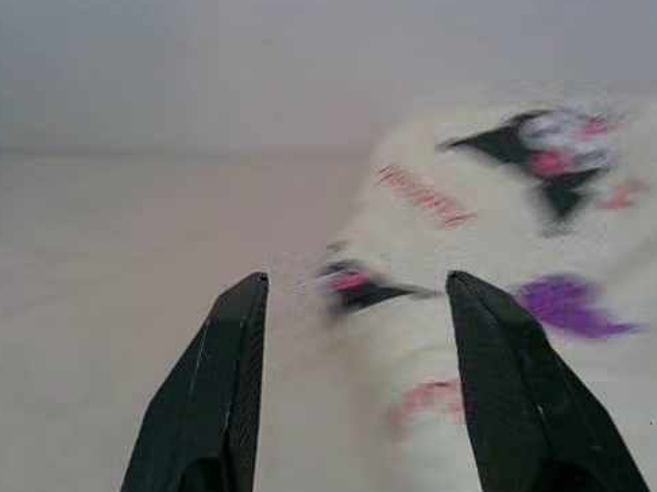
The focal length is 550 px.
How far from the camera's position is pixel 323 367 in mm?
588

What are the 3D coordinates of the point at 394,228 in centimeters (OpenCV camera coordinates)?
(8.0, -2.2, 67.4)

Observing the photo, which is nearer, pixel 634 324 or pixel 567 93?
pixel 634 324

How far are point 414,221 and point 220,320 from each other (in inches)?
24.00

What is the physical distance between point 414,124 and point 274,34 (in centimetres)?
27.9

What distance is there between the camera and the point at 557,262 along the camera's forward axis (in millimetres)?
595

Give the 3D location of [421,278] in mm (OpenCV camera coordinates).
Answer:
(101, 35, 605)

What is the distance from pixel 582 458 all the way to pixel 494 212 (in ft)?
2.080

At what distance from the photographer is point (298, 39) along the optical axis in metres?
0.877

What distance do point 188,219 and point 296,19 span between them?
0.364 meters

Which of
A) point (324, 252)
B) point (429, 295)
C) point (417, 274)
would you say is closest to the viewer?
point (429, 295)

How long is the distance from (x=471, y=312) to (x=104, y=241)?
86.5 centimetres

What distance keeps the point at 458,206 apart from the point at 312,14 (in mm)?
398

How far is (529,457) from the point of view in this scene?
75 mm

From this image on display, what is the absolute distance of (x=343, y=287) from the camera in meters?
0.561

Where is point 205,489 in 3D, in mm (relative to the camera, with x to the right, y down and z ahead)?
(-15, 30, 69)

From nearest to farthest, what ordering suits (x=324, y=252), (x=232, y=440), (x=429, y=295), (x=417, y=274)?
(x=232, y=440), (x=429, y=295), (x=417, y=274), (x=324, y=252)

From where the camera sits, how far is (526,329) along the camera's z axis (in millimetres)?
87

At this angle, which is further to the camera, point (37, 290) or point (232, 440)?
point (37, 290)

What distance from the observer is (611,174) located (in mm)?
674

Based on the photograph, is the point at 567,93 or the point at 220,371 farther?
the point at 567,93

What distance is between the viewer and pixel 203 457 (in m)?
0.067

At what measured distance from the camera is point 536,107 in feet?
2.547
